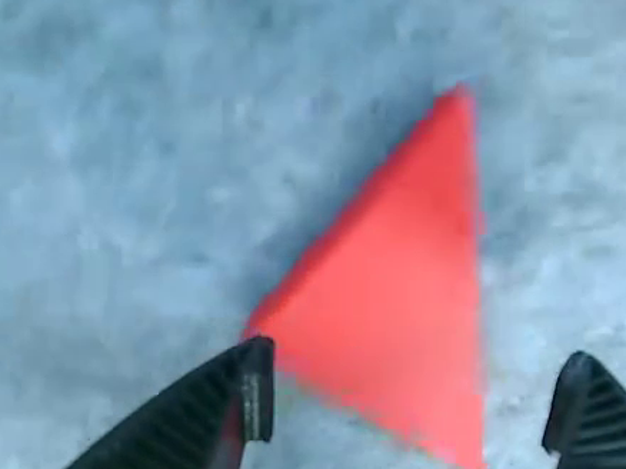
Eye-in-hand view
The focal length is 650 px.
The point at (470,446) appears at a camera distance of 6.4in.
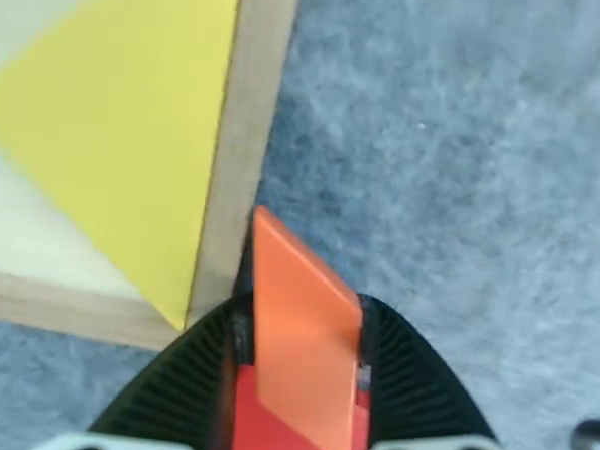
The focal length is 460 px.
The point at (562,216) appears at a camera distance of 4.9in.
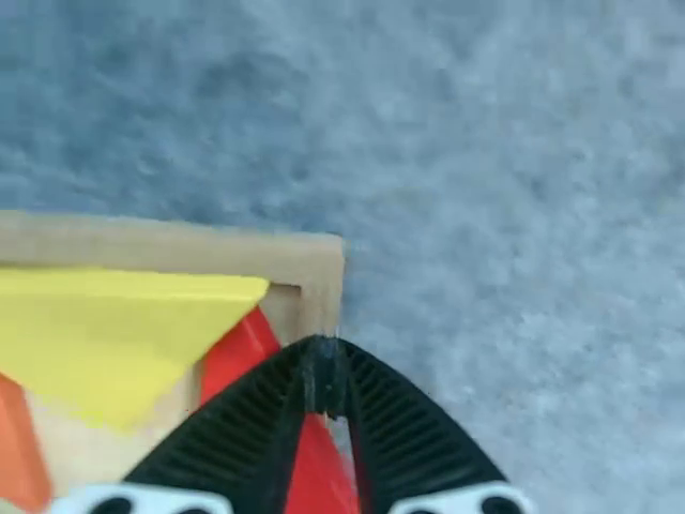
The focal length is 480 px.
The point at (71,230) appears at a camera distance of 5.0in.
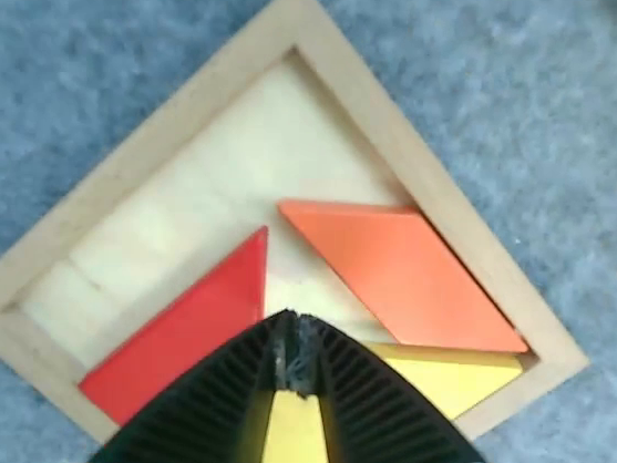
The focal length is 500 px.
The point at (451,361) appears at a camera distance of 6.0in.
